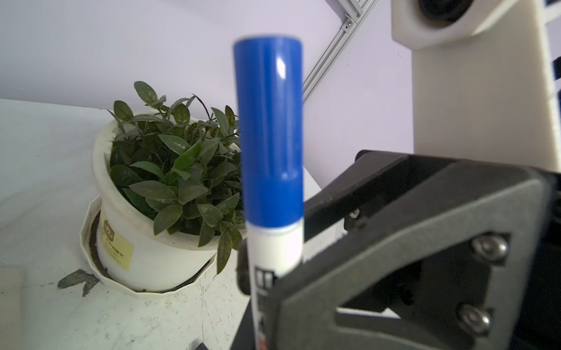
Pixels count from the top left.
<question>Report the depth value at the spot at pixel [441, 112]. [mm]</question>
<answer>96</answer>
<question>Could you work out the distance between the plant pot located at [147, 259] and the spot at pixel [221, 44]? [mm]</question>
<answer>416</answer>
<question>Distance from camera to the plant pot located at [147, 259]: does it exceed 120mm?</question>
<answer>yes</answer>
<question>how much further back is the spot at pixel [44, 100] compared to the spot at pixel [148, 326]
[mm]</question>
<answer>111</answer>
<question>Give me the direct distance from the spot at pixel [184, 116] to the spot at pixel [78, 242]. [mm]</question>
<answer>200</answer>
